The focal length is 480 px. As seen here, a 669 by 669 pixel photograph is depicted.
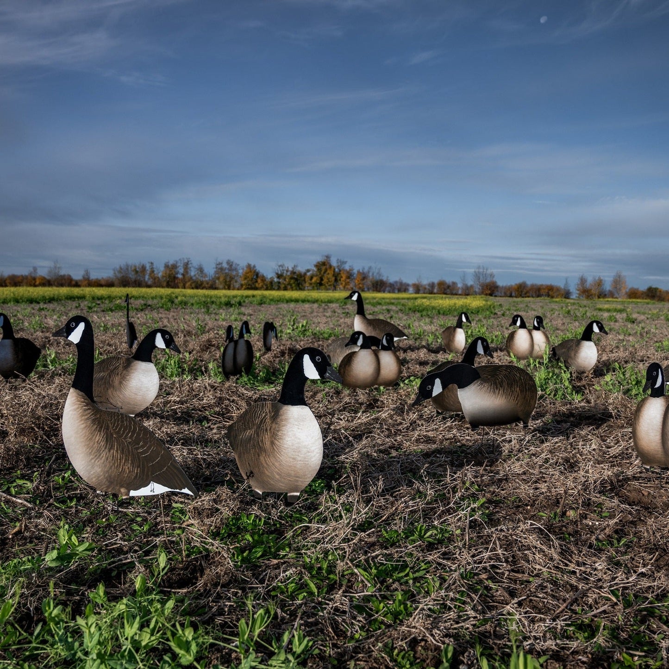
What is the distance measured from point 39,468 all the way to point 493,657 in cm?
460

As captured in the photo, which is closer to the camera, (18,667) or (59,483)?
(18,667)

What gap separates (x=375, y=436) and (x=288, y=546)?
2.50m

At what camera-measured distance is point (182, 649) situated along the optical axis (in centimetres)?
245

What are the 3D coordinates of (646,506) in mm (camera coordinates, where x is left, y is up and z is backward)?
(-2818, -1551, -4332)

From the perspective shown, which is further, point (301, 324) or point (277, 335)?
point (301, 324)

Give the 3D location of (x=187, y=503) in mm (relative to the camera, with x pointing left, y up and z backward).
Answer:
(1258, -1445, -4113)

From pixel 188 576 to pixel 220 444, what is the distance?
2.39m

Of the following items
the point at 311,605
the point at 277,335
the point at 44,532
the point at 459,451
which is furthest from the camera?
the point at 277,335

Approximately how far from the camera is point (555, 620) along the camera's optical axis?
9.49 feet

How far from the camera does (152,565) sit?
3.30 metres

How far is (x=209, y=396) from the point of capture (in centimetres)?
718

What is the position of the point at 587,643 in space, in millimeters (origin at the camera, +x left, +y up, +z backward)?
(-1430, -1747, -2715)

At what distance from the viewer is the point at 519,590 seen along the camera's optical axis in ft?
10.4

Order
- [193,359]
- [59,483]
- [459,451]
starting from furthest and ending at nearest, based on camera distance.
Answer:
1. [193,359]
2. [459,451]
3. [59,483]

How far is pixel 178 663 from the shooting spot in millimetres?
2492

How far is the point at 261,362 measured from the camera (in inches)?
381

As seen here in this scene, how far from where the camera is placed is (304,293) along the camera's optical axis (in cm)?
4859

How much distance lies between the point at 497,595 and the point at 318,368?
6.48 feet

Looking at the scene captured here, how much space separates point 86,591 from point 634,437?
4.90 m

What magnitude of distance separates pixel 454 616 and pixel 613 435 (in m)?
3.95

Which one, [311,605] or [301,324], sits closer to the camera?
[311,605]

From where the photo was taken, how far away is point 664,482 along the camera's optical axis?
185 inches
